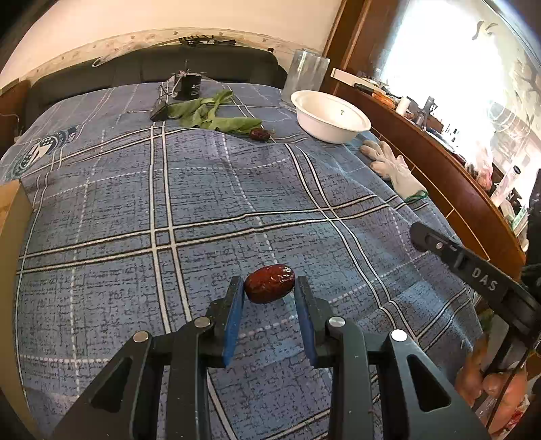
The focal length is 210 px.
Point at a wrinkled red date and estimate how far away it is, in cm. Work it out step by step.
Position in the image: (269, 283)
Endpoints: (263, 267), (276, 299)
Size in the image = √((276 - 263)² + (299 - 267)²) = 35 px
Real size ≈ 2.1 cm
Distance = focal length × real size / size in the image = 210 × 2.1 / 35 = 12.6 cm
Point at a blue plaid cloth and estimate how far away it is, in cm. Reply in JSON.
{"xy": [147, 216], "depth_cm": 14.6}
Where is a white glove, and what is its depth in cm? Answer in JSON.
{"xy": [391, 168], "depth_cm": 28.4}
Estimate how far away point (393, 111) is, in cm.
58.5
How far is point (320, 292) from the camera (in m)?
0.14
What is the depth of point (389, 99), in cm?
62.5
